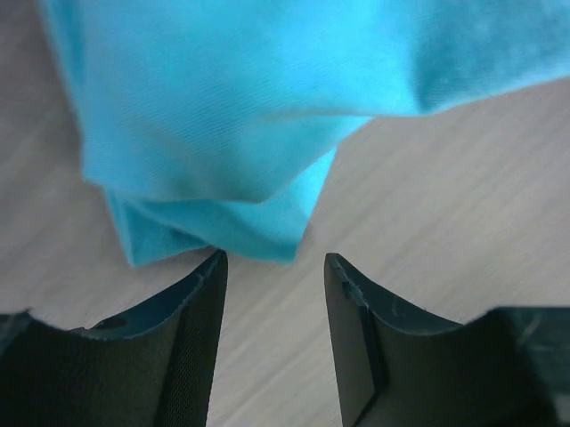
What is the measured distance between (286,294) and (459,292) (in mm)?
124

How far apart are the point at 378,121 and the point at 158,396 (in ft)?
0.412

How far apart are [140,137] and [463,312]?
233 mm

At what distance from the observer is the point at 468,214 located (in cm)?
19.3

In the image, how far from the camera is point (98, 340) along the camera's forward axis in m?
0.043

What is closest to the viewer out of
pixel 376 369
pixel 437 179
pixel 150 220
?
pixel 376 369

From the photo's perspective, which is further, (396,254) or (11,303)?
(396,254)

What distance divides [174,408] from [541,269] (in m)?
0.269

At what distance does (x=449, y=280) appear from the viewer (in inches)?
8.50

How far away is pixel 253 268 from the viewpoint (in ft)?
0.527

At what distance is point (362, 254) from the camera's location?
0.590 ft

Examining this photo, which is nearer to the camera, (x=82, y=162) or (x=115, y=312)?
(x=82, y=162)

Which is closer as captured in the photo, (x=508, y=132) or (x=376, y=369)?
(x=376, y=369)

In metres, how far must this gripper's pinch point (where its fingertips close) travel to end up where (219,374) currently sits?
0.084

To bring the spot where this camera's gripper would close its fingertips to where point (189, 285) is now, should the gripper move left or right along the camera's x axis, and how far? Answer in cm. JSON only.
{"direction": "left", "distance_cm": 2.5}

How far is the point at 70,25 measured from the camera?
8.6cm

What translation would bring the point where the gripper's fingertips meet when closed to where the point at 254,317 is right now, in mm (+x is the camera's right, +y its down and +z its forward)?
(-13, 33, 26)

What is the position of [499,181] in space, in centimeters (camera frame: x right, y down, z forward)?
(11.6, -1.8, 18.8)

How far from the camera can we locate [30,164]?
0.111m

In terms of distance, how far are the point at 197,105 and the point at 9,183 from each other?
7.0 centimetres

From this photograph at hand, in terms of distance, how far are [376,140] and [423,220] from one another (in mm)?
58

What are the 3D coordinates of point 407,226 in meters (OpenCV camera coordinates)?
(0.063, 0.006, 0.181)

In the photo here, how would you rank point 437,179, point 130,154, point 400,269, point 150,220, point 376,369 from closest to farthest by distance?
1. point 376,369
2. point 130,154
3. point 150,220
4. point 437,179
5. point 400,269

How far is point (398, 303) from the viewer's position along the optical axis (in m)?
0.088

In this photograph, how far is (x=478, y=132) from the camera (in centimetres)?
16.7

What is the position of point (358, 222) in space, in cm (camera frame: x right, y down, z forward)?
(3.5, 0.4, 16.9)

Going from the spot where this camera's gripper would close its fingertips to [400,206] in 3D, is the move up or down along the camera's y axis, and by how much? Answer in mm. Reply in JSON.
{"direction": "up", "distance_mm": 22}
